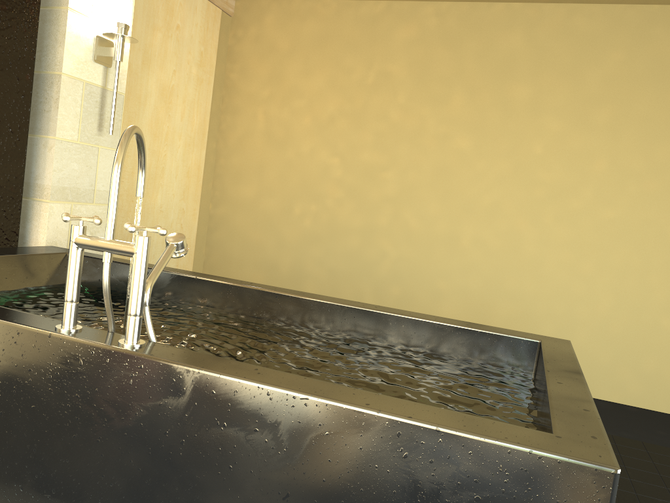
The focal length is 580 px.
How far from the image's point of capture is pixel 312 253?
15.1 feet

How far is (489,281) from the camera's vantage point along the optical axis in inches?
165

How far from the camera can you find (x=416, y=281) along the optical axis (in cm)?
436

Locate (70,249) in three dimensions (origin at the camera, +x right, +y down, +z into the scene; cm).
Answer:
(-56, 1, 123)

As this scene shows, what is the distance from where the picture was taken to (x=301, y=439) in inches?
40.9

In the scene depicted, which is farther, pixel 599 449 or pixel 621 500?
pixel 621 500

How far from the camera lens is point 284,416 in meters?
1.05

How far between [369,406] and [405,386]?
0.56 metres

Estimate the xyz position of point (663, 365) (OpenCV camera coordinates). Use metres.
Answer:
(2.18, 0.81, 3.85)

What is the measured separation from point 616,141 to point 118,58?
3.16 metres

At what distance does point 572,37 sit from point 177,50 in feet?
9.05

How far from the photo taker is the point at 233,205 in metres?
4.83

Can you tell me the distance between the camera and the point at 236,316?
7.03 ft

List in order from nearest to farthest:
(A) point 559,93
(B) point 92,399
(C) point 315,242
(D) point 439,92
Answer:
(B) point 92,399
(A) point 559,93
(D) point 439,92
(C) point 315,242

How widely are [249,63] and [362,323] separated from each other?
3345 mm

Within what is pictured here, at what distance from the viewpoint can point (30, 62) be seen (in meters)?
2.63

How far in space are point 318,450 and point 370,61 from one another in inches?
151

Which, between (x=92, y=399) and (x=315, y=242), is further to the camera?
(x=315, y=242)

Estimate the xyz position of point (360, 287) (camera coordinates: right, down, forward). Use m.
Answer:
(0.20, 0.35, 4.50)

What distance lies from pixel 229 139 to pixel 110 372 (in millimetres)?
3851

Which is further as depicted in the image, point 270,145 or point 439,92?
point 270,145

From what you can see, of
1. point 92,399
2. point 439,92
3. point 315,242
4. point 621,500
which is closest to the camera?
point 92,399

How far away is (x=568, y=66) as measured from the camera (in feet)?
13.1
